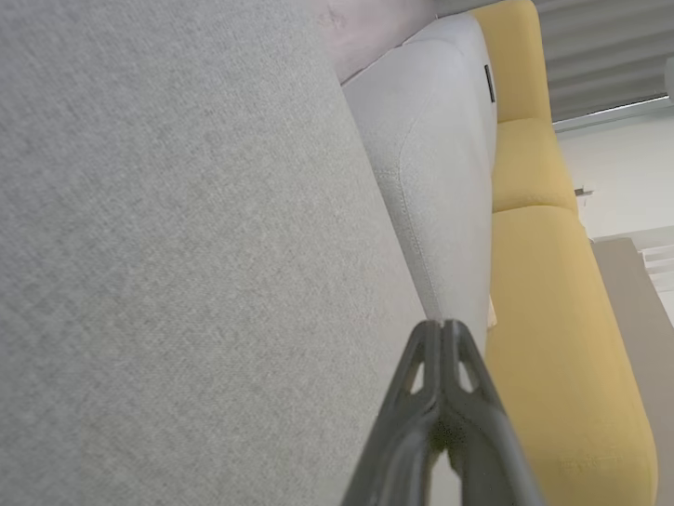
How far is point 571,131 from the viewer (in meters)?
3.092

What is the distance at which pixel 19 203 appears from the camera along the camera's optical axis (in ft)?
0.451

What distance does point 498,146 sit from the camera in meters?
2.288

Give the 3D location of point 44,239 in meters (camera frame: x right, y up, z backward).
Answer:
(-0.078, 0.003, -0.141)

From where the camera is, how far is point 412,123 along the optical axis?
736mm

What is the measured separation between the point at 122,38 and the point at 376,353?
219 mm

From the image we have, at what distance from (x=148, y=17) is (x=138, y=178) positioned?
65 mm

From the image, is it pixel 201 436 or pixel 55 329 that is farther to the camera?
pixel 201 436

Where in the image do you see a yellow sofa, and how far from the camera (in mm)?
[558, 376], 890 mm

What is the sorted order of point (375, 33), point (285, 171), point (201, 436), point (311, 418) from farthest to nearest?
point (375, 33) > point (285, 171) > point (311, 418) > point (201, 436)

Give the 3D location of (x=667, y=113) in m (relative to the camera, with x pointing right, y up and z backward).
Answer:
(2.270, 1.002, -2.819)

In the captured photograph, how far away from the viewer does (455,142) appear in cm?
90.9

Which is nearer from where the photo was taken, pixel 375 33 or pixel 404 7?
pixel 375 33

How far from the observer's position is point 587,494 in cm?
74.6

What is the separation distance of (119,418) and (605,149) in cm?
310.4

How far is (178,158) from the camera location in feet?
0.622

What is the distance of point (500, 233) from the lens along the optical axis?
1.528 metres

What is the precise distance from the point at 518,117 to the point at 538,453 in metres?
2.333
